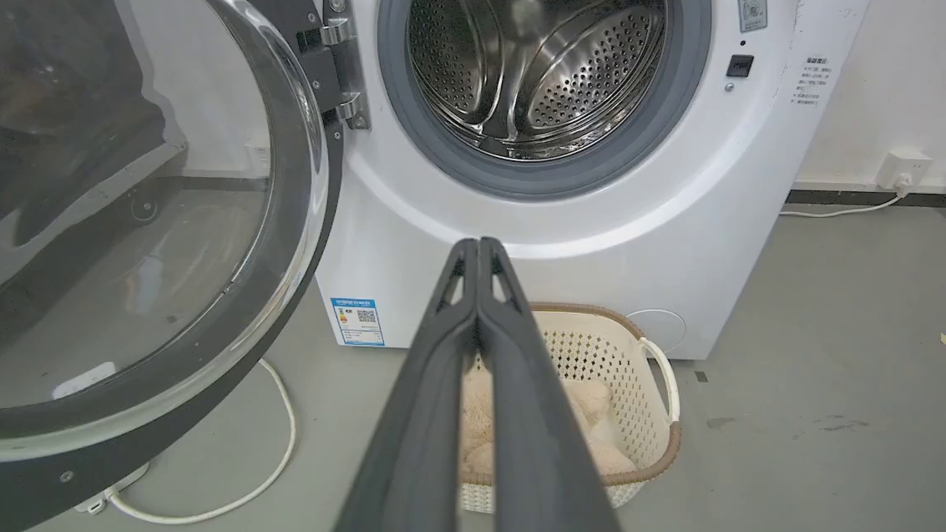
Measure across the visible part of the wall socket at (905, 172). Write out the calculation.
Real size ≈ 10.8 cm
Endpoints: (883, 161), (921, 180)
Apparent size = √((921 − 883)² + (180 − 161)²) = 42 px
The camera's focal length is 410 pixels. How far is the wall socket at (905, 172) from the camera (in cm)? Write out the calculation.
Depth = focal length × real size ÷ apparent size = 410 × 10.8 ÷ 42 = 105.4 cm
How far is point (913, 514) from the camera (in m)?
0.49
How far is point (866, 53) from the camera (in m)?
0.86
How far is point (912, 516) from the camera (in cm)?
48.5
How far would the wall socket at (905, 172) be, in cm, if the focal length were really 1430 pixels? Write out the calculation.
Depth = focal length × real size ÷ apparent size = 1430 × 10.8 ÷ 42 = 367.7 cm
